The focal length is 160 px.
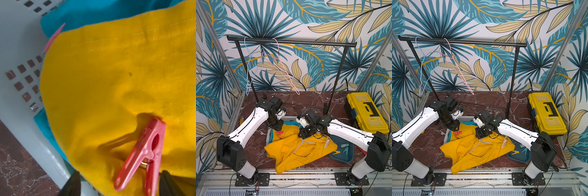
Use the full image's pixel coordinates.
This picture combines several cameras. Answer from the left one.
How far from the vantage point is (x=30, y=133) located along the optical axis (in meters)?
0.143

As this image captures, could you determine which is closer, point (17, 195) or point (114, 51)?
point (114, 51)

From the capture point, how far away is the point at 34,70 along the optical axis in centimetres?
16.1

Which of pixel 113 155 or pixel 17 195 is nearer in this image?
pixel 113 155

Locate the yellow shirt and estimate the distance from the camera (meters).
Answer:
[177,72], 0.110 meters

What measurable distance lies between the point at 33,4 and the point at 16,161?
241 millimetres

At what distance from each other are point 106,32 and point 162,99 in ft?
0.214

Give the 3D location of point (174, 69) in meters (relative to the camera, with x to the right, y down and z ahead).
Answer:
(0.056, -0.019, 0.111)

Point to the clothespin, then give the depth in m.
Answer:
(144,154), 0.116 m

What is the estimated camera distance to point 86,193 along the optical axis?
173mm

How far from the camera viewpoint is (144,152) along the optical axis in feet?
0.381

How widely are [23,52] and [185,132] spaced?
0.501ft

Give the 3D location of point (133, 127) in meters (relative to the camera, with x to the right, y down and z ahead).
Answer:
(0.028, 0.021, 0.125)

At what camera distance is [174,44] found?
0.109 m

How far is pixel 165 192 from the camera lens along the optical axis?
0.082 metres

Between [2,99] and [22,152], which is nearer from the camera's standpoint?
[2,99]

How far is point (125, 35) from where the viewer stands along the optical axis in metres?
0.121

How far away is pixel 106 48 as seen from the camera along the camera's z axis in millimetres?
123
